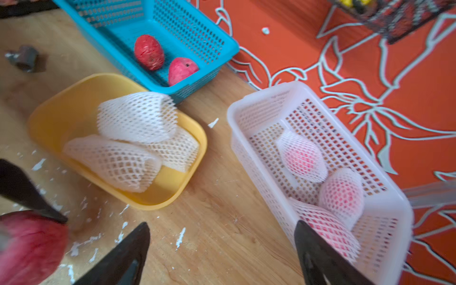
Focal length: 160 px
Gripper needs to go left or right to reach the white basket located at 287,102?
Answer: right
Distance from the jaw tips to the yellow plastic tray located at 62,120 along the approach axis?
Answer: approximately 7.5 inches
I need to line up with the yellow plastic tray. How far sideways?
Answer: left 10.8 inches
